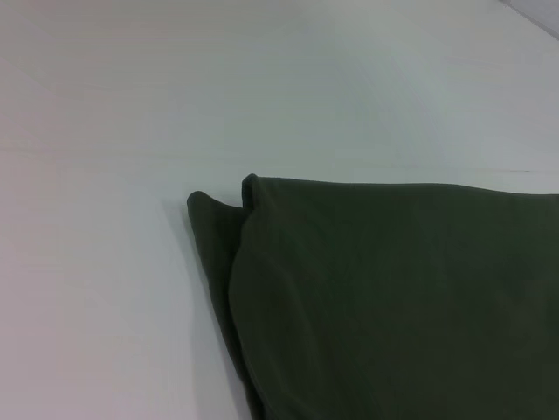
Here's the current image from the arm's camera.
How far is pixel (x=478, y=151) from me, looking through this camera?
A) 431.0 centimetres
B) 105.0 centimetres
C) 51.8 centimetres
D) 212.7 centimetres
C
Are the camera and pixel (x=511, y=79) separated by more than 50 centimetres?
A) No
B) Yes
B
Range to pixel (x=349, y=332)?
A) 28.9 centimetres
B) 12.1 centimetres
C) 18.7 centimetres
A
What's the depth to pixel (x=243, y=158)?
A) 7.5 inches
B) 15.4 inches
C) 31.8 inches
B
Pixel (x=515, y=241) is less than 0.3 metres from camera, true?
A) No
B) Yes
A
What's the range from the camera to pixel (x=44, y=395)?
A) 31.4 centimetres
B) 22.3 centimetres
B
